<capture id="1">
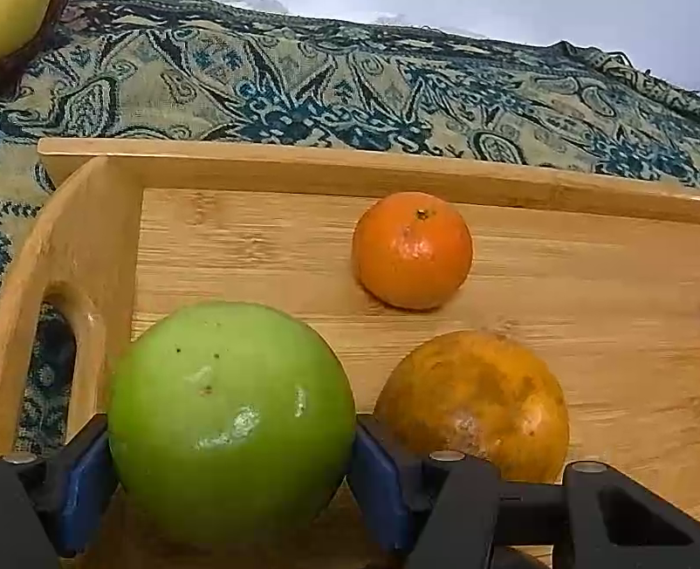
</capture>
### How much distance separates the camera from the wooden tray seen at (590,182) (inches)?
Roughly 11.6 inches

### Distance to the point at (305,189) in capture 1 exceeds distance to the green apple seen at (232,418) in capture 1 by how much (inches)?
Roughly 5.6 inches

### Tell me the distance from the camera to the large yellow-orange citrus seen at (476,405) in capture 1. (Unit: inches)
Roughly 5.9 inches

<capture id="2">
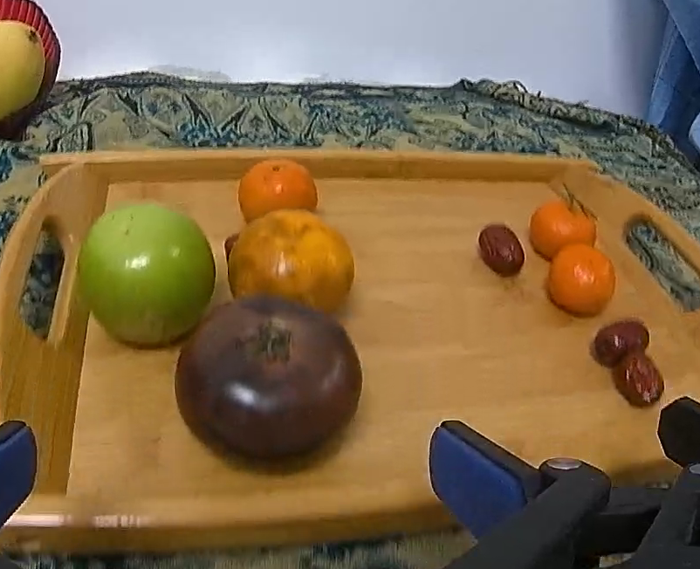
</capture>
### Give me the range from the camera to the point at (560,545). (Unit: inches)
Roughly 3.1 inches

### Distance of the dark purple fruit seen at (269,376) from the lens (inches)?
Roughly 8.2 inches

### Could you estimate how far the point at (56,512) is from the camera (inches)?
Roughly 7.0 inches

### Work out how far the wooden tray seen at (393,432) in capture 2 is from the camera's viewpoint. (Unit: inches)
Roughly 9.8 inches

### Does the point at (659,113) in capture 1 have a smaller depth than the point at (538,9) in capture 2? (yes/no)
Yes

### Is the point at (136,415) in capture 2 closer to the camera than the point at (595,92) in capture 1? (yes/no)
Yes

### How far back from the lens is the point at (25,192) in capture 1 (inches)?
Roughly 9.5 inches

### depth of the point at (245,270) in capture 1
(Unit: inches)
Roughly 9.0 inches

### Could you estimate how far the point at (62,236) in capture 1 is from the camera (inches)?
Roughly 7.3 inches

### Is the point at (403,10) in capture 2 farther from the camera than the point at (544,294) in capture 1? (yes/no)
Yes

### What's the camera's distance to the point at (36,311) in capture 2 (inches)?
Roughly 11.0 inches

